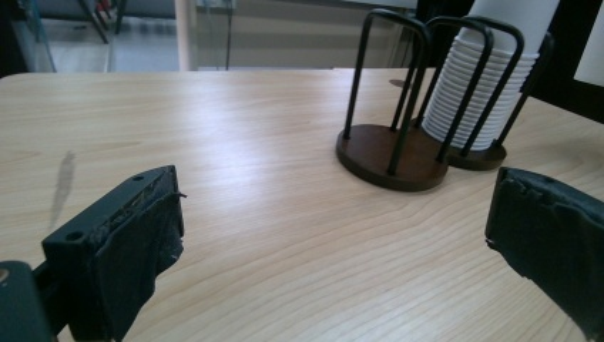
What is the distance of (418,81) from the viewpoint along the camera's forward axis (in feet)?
0.719

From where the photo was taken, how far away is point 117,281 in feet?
0.205

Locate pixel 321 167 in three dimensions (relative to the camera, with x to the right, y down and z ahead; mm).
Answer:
(17, -4, 280)

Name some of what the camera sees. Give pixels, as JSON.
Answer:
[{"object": "holder", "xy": [388, 153]}]

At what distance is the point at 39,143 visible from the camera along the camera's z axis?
0.252 metres

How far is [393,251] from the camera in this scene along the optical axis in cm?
20.6

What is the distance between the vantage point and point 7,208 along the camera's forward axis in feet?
0.628

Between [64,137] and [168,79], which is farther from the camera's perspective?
[168,79]

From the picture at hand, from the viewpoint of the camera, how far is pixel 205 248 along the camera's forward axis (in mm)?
187

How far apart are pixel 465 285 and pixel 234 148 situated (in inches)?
8.28

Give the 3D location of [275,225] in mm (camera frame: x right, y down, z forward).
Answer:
(-18, 37, 211)

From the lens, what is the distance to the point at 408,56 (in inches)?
72.09

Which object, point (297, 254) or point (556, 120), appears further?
point (556, 120)

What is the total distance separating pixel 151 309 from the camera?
15.2 cm

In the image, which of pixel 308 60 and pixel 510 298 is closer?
pixel 510 298

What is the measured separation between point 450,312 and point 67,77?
0.457 m

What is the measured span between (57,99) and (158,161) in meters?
0.167

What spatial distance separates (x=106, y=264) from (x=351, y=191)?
0.213 meters
